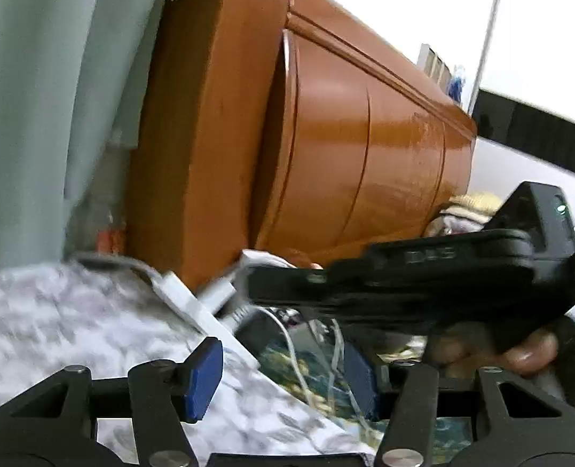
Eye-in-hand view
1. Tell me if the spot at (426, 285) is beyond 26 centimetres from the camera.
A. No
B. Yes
A
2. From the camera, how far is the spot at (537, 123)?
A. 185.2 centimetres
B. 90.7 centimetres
A
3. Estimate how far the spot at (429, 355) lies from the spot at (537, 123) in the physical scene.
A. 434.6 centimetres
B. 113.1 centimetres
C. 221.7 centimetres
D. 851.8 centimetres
C
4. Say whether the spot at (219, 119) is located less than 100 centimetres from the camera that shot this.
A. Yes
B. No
A
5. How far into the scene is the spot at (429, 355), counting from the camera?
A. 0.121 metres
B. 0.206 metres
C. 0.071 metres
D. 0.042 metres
B
